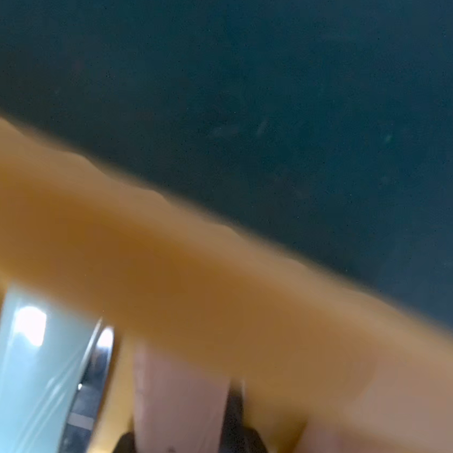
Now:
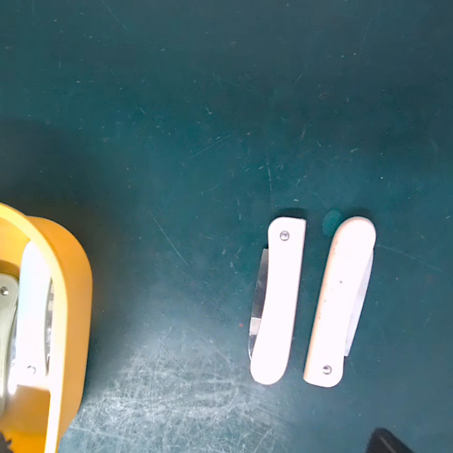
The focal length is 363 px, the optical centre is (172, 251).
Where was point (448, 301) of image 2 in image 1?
out of view
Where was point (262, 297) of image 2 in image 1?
out of view
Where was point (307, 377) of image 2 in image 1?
out of view
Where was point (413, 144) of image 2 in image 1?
out of view
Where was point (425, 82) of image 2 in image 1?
out of view
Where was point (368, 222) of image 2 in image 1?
out of view
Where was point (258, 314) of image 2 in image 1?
out of view
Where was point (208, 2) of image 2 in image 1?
out of view
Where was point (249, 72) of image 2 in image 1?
out of view
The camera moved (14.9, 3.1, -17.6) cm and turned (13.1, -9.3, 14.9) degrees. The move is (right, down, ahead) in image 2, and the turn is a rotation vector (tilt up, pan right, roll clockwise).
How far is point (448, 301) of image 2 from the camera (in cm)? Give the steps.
In image 1: out of view, so can't triangulate
Depth ≈ 22.0 cm
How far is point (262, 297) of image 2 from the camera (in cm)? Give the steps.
In image 1: out of view, so can't triangulate
Depth ≈ 23.1 cm
